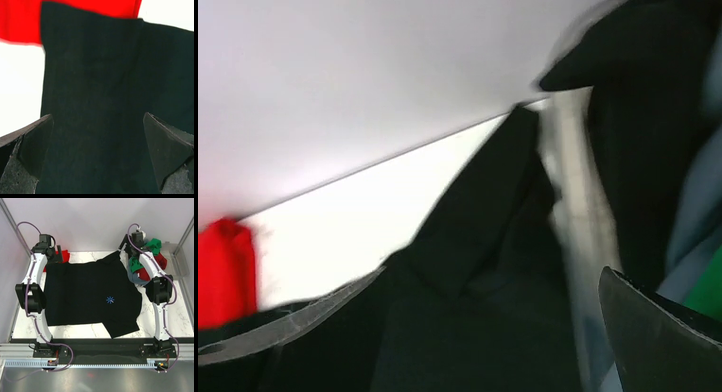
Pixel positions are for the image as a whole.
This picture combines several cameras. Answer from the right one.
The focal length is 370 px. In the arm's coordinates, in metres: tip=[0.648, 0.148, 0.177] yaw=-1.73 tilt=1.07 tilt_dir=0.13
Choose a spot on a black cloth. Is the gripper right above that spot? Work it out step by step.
Black cloth: pixel (473, 379)
Spot straight below the gripper: (585, 278)
Gap right in the picture ≈ -0.101 m
Gap up in the picture ≈ -0.086 m
Picture right, in the arm's axes = (cos(yaw), sin(yaw)) = (cos(-1.73), sin(-1.73)) = (-0.159, -0.987)
Picture up, in the arm's axes = (-sin(yaw), cos(yaw)) = (0.987, -0.159)
Move = gap right * picture right + gap up * picture up = -0.101 * (-0.159, -0.987) + (-0.086) * (0.987, -0.159) = (-0.069, 0.113) m
Target = tip + move = (0.648, 0.148) + (-0.069, 0.113) = (0.579, 0.261) m
Distance to move = sqrt((-0.069)^2 + 0.113^2) = 0.132 m
Lined up (within 0.02 m)? 0.132 >= 0.02, so no
